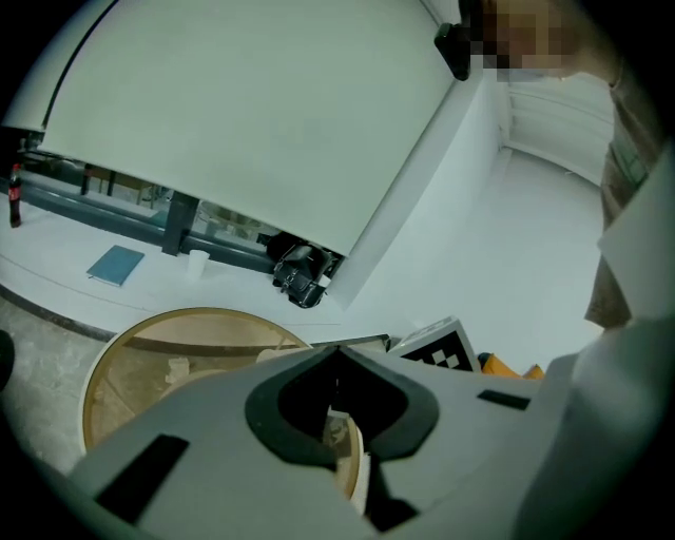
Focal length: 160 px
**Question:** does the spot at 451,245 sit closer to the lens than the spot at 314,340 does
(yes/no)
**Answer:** no

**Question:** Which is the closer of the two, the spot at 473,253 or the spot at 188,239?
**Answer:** the spot at 188,239

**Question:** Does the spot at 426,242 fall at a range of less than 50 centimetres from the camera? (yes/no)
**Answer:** no

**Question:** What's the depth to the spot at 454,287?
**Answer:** 133.2 centimetres

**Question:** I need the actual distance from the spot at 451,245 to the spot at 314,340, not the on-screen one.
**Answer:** 150.1 centimetres

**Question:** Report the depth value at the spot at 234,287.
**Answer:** 61.9 centimetres

